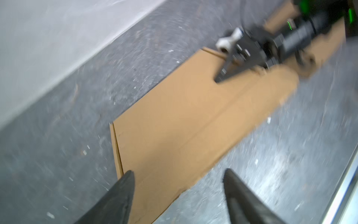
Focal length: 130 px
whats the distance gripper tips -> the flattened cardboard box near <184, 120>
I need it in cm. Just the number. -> 12.1
